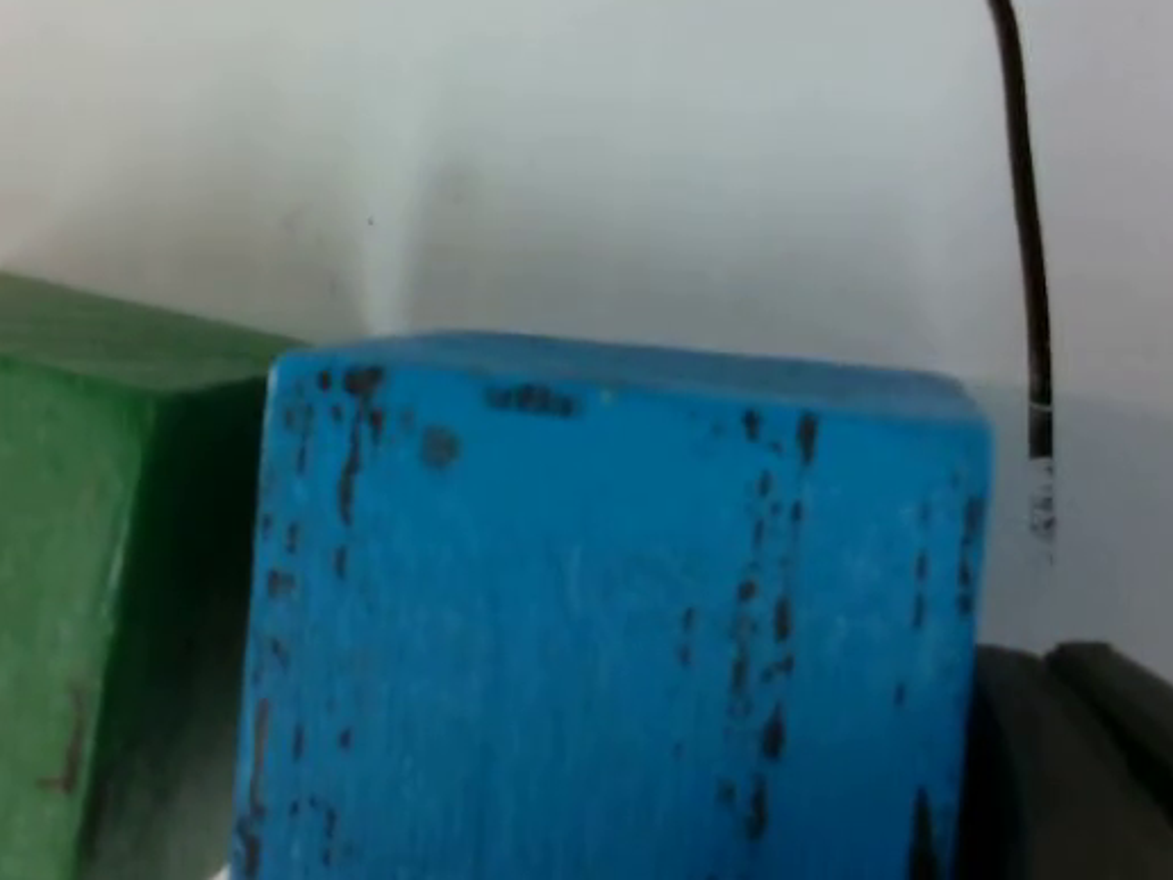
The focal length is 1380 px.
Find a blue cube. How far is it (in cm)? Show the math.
Location: (619, 612)
Edge pixels: (255, 598), (971, 655)
Apparent size = √((971 - 255)² + (655 - 598)²) = 718 px
Actual size ≈ 4.7 cm
Distance = focal length × actual size / apparent size = 1380 × 4.7 / 718 = 9.0 cm
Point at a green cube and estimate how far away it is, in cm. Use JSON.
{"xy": [17, 460], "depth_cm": 10.2}
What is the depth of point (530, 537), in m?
0.092
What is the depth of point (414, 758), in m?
0.094
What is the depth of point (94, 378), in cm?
10.3
